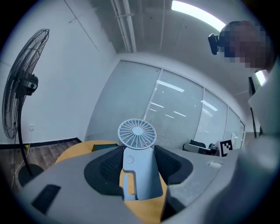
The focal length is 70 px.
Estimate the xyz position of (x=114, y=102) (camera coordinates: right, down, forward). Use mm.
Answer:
(-544, -215, 1350)

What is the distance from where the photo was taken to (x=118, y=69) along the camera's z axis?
1479mm

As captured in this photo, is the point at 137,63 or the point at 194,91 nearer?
the point at 194,91

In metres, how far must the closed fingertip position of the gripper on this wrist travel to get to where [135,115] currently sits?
1.157

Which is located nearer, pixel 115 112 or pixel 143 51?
pixel 115 112

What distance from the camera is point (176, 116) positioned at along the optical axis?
1183 mm

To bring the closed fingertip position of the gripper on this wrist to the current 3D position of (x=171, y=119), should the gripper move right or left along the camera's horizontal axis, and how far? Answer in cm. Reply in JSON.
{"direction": "right", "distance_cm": 59.5}

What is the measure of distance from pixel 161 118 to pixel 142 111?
391 mm

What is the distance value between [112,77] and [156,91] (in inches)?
43.79

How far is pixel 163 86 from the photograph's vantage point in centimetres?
129.8

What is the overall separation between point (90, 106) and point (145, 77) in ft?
4.692

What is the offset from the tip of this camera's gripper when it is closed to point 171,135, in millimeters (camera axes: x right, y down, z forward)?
(595, 391, 1023)

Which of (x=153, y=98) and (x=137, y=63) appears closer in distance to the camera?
(x=153, y=98)

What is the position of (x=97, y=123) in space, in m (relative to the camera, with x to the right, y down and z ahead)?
(-0.934, 0.263, 1.314)

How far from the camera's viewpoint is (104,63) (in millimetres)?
1360

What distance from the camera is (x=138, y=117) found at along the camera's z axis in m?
1.248

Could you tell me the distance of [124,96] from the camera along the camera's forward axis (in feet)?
4.416

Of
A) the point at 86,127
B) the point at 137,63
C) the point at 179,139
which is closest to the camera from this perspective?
the point at 179,139

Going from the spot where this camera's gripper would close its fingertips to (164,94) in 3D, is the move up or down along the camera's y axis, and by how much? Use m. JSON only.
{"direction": "up", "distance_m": 0.418}

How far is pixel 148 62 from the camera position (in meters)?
1.423

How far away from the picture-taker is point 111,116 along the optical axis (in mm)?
1305

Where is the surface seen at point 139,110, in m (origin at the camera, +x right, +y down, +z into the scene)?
(-0.004, -0.034, 1.271)

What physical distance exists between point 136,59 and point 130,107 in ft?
4.319

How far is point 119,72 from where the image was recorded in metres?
1.459

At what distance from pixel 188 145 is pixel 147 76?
149.6 centimetres

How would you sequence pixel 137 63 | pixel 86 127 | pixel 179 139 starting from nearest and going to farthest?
pixel 179 139 → pixel 86 127 → pixel 137 63

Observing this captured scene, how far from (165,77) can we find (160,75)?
0.442 ft
